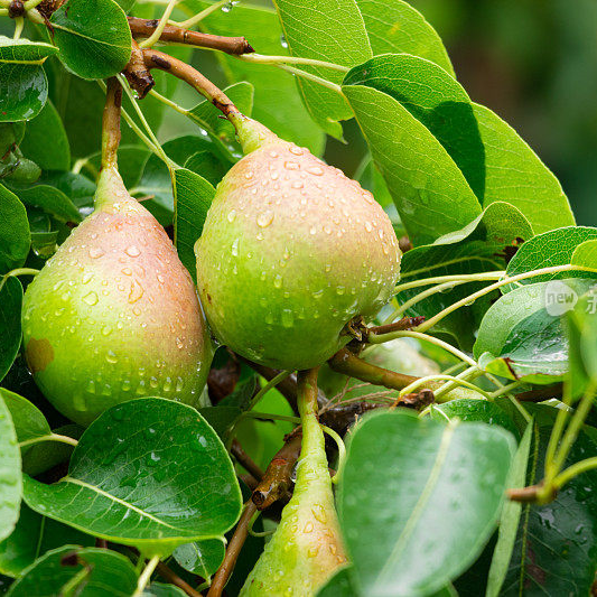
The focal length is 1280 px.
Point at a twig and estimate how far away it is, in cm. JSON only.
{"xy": [189, 37], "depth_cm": 44.8}
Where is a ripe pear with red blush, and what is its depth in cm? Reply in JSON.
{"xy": [114, 313], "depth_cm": 37.5}
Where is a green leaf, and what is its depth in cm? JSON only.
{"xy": [146, 479], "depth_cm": 36.1}
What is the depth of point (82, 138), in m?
0.54
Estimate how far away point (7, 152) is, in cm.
43.9
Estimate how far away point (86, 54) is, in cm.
41.7
